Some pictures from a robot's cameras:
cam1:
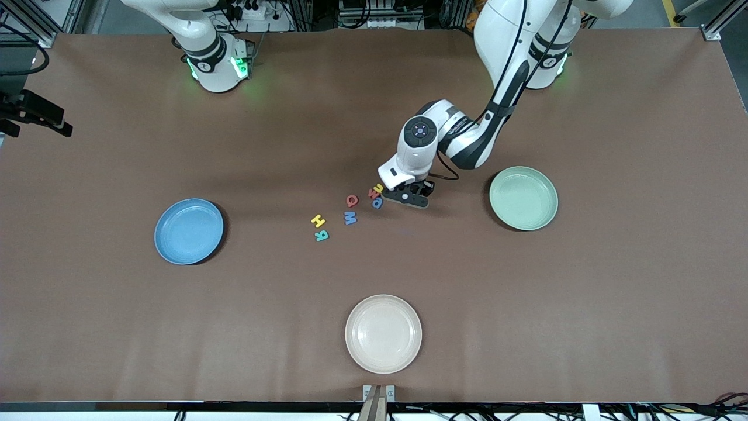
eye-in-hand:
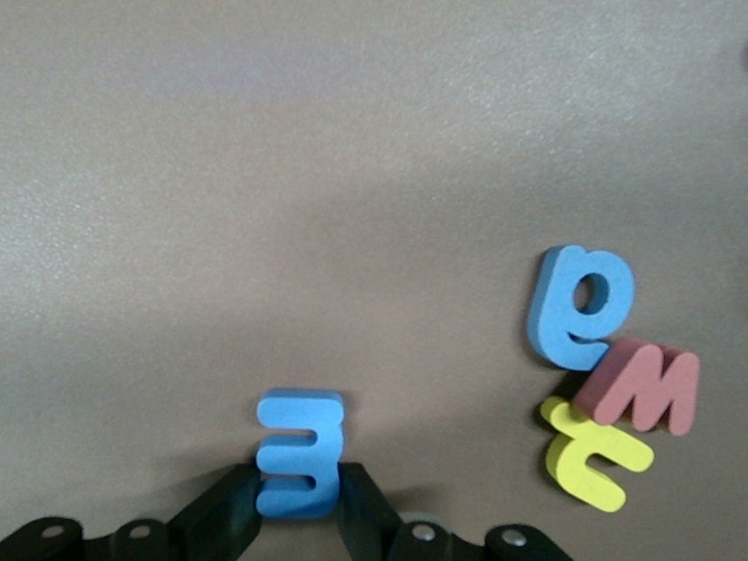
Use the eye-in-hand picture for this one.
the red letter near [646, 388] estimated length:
3.1 centimetres
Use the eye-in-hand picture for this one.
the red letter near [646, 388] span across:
2.1 centimetres
